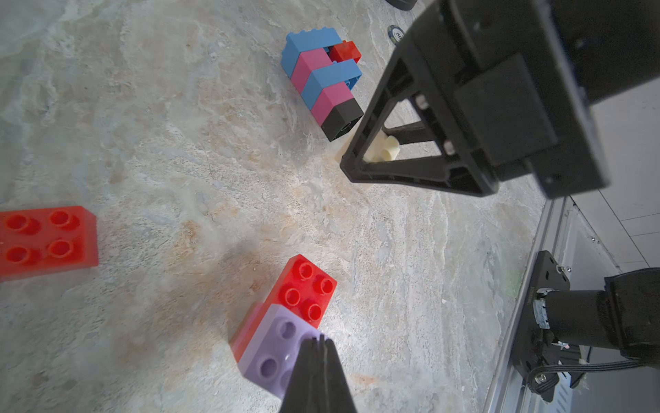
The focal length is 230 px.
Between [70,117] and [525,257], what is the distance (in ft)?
1.750

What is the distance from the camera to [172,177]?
0.166m

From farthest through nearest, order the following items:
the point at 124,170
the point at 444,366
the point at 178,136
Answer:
the point at 444,366, the point at 178,136, the point at 124,170

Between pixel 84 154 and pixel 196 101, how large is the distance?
0.267ft

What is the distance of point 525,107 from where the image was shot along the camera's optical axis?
0.069m

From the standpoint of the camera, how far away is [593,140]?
0.070 metres

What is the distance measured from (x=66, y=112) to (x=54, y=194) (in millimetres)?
52

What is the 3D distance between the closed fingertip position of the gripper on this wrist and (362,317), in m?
0.121

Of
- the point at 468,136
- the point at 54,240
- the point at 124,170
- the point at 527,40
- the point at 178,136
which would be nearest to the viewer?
the point at 527,40

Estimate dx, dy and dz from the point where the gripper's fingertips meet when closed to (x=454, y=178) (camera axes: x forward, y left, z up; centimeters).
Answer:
(0.8, -6.0, 6.6)

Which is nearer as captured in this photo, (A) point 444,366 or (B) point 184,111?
(B) point 184,111

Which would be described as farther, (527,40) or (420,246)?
(420,246)

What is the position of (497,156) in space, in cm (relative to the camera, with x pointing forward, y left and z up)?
(8.0, -6.2, 1.9)

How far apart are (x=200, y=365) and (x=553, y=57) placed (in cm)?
20.8

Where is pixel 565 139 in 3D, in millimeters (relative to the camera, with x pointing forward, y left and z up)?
(72, -76, 22)

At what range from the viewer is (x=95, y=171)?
147mm

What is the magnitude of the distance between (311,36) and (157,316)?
256mm

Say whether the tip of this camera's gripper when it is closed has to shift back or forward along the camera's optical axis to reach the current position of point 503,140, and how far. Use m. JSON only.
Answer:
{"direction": "back", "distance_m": 0.019}

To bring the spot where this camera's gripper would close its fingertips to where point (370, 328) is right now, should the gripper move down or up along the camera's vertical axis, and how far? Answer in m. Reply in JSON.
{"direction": "down", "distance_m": 0.044}

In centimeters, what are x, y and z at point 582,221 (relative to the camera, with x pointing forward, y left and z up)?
(46.3, -52.8, -0.8)

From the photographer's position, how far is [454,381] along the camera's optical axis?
23.5cm

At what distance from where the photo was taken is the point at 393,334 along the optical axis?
21.6 cm

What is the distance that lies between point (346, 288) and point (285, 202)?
8.9 centimetres

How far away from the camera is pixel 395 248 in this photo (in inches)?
9.59

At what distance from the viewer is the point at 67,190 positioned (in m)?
0.139

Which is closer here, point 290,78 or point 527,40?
point 527,40

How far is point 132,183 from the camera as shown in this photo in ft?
0.507
